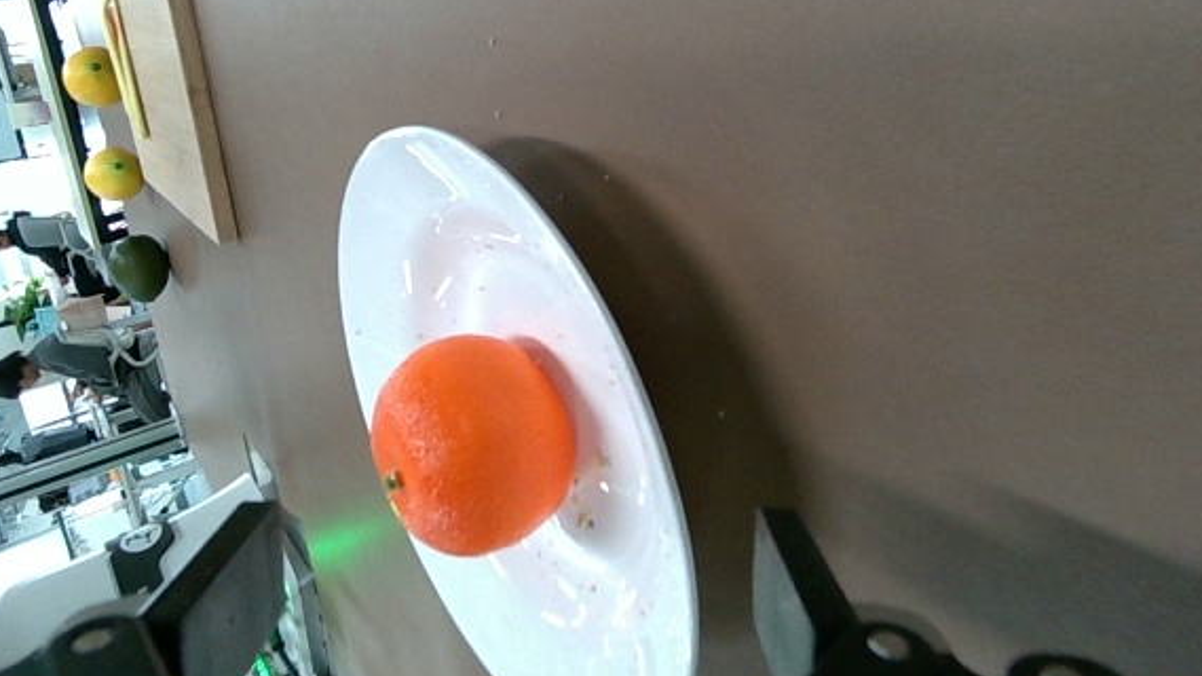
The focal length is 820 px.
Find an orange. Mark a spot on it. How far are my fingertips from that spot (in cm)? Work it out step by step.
Where the fingertips would meet: pixel (526, 527), depth ≈ 16.4 cm
Orange: pixel (474, 432), depth ≈ 25.8 cm
Forward = object depth − fingertip depth = 25.8 − 16.4 = 9.4 cm
Right of the fingertips ≈ -2.3 cm
Down from the fingertips ≈ 0.4 cm
Straight-line distance = √(forward² + right² + down²) = √(9.4² + (-2.3)² + 0.4²) = 9.7 cm
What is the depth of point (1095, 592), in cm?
15.2
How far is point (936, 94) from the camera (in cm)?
15.5
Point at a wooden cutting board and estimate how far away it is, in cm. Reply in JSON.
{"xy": [182, 153], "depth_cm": 69.0}
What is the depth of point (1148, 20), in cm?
12.5
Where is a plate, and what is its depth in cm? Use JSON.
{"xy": [577, 615], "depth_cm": 30.0}
